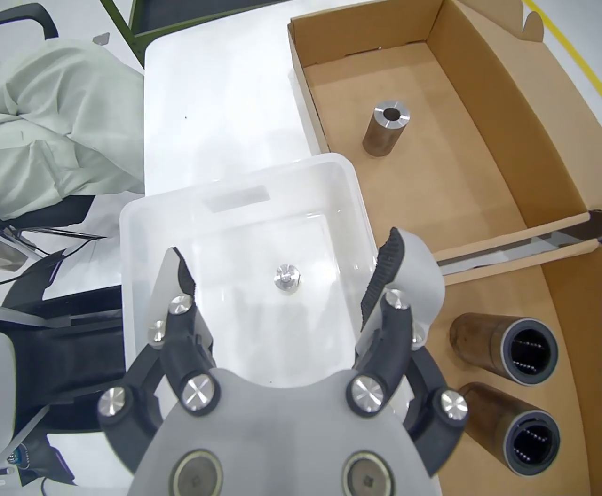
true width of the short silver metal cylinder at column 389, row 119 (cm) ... 3.6
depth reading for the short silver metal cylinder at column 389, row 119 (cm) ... 24.3
